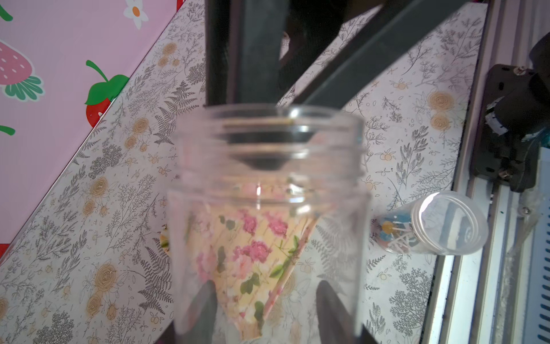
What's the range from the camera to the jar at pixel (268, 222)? 4.3 centimeters
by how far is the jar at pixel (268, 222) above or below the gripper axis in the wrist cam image 6.0 centimeters up
